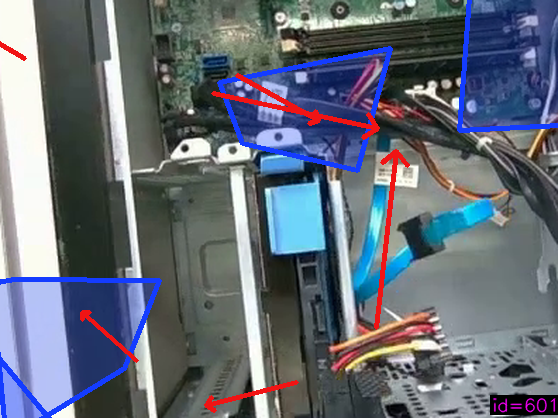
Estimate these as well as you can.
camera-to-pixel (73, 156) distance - 20.3 cm
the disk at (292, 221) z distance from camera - 21.7 cm
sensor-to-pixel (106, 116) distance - 20.7 cm
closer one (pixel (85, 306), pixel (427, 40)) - Pixel (85, 306)
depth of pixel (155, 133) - 34.1 cm
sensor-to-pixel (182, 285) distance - 37.5 cm
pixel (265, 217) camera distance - 22.1 cm
